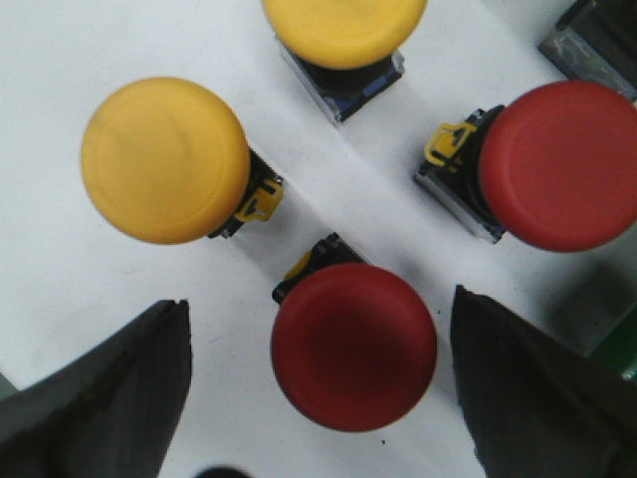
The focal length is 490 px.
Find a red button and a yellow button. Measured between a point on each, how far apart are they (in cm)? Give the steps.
Red button: at (355, 347), depth ~ 11.1 cm
Yellow button: at (166, 160), depth ~ 10.9 cm
Gap in the image plane ~ 6.0 cm
Depth gap = 11.1 - 10.9 = 0.2 cm
Distance = sqrt(gap in the image plane**2 + depth gap**2) = sqrt(6.0**2 + 0.2**2) = 6.0 cm
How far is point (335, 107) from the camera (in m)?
0.164
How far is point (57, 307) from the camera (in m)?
0.187
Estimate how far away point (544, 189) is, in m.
0.109
